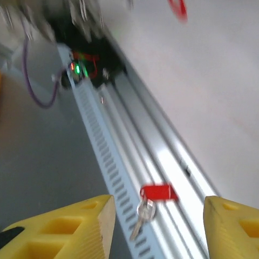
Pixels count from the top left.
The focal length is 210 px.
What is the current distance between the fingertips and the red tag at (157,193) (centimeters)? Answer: 17.4 centimeters
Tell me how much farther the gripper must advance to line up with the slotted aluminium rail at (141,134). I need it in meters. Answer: 0.204 meters
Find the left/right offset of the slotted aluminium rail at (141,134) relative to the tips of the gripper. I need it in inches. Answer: left 1.0 inches
